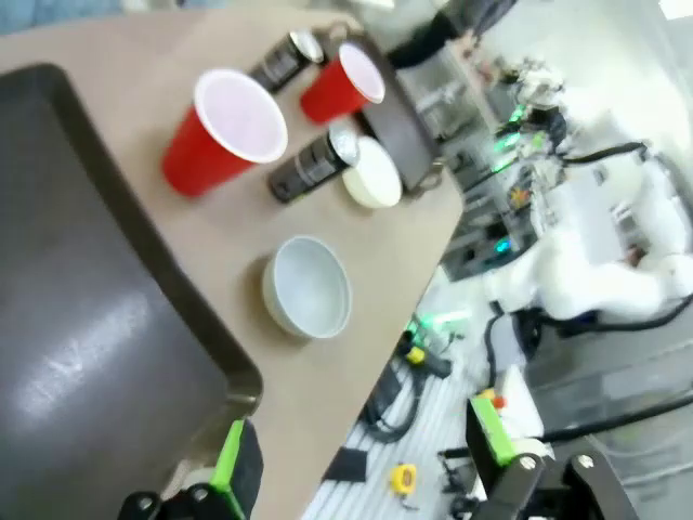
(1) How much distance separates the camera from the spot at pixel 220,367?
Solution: 0.337 m.
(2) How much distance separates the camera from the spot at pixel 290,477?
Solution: 0.350 m.
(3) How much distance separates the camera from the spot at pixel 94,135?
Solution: 0.274 m.
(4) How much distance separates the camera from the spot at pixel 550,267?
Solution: 0.773 m.
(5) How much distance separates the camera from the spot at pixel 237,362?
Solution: 0.332 m.
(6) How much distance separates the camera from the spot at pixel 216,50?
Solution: 0.458 m.
